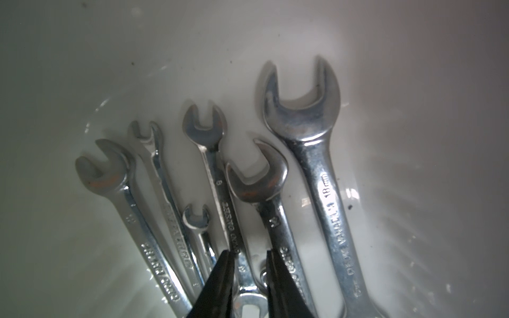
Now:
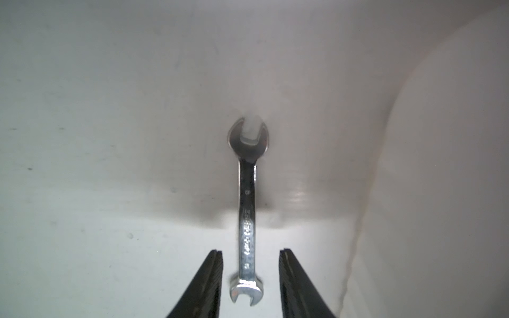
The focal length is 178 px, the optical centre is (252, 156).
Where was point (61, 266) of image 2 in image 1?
out of view
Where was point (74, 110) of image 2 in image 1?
out of view
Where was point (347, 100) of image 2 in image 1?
[56, 178]
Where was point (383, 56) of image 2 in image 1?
[54, 142]
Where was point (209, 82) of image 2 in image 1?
out of view
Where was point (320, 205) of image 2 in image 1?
[102, 258]
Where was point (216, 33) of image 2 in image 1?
out of view
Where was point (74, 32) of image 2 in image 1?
out of view
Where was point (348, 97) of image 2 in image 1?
[54, 175]
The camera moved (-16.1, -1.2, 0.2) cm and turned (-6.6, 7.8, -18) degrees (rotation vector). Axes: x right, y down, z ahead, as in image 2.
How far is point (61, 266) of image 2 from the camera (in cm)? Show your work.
In image 1: out of view, so can't triangulate
Depth ≈ 12.2 cm
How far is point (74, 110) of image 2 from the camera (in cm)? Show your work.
In image 1: out of view, so can't triangulate
Depth ≈ 8.5 cm
